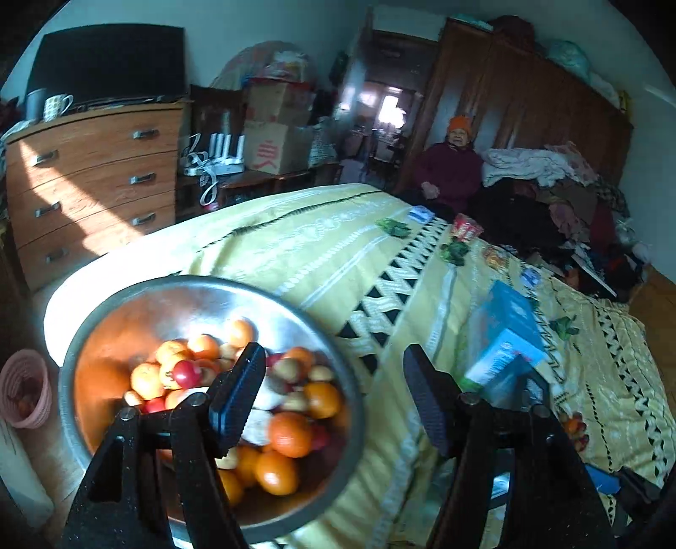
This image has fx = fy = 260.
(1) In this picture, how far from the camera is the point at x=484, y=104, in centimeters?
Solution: Approx. 144.4 centimeters
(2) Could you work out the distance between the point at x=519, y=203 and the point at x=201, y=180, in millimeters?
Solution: Approx. 1800 millimeters
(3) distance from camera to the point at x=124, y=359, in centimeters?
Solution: Approx. 19.3 centimeters
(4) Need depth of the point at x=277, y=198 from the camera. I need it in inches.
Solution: Approx. 29.8 inches
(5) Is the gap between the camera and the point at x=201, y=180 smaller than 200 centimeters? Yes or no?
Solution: Yes
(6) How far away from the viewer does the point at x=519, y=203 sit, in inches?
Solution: Approx. 49.9 inches
